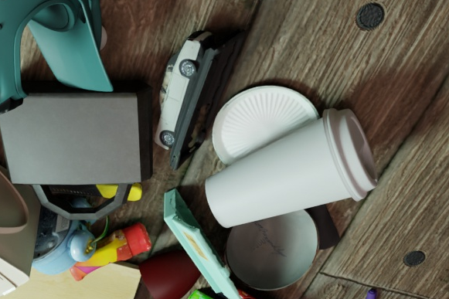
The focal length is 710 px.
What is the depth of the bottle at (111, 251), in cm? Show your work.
Opposite edges: (70, 269), (149, 235)
Physical size across the view ≈ 13.5 cm
Size in pixels = √((149 − 70)² + (269 − 235)²) = 86 px
Distance from the camera = focal length × physical size / size in pixels = 710 × 13.5 / 86 = 111.5 cm
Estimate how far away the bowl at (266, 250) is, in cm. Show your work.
Opposite edges: (225, 250), (317, 250)
Physical size across the view ≈ 14.6 cm
Size in pixels = 317 − 225 = 92 px
Distance from the camera = focal length × physical size / size in pixels = 710 × 14.6 / 92 = 112.7 cm
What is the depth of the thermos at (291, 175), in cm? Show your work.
Opposite edges: (204, 184), (371, 149)
Physical size across the view ≈ 23.9 cm
Size in pixels = √((371 − 204)² + (184 − 149)²) = 171 px
Distance from the camera = focal length × physical size / size in pixels = 710 × 23.9 / 171 = 99.2 cm
